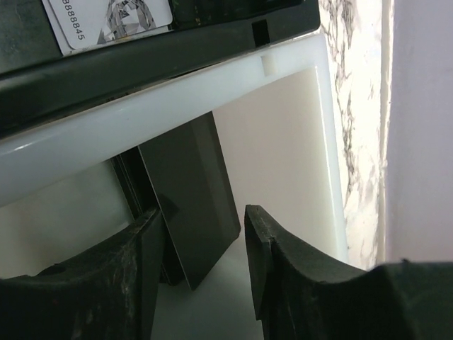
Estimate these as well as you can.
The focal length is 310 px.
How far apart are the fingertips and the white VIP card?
9.5 centimeters.

